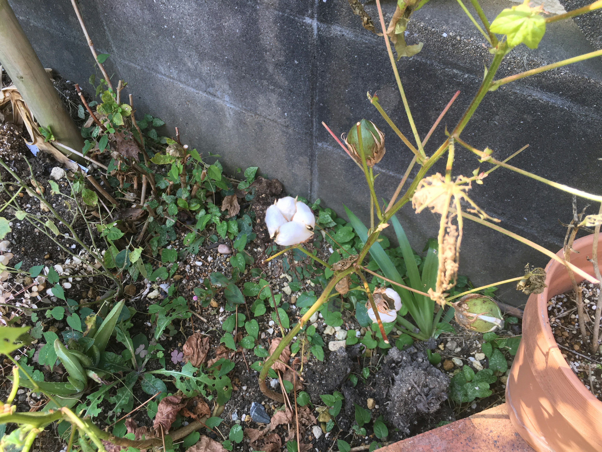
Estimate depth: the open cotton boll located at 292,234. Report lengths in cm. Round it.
50 cm.
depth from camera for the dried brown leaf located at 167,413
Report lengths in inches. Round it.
25 in.
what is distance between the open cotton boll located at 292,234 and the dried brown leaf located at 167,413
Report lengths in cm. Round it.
33 cm.
